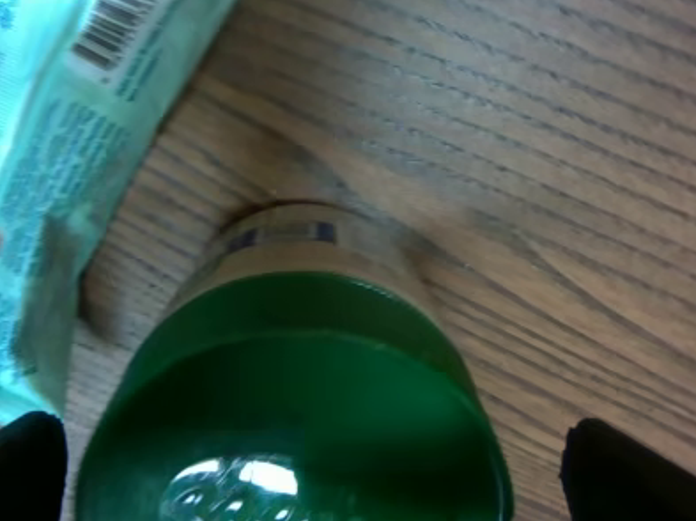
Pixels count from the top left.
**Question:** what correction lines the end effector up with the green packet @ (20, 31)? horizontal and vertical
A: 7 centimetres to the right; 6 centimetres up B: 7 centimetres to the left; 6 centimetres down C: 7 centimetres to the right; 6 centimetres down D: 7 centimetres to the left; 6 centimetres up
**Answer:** D: 7 centimetres to the left; 6 centimetres up

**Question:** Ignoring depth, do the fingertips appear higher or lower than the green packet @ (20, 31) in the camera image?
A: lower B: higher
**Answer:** A: lower

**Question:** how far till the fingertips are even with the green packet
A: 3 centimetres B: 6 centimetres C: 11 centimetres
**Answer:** B: 6 centimetres

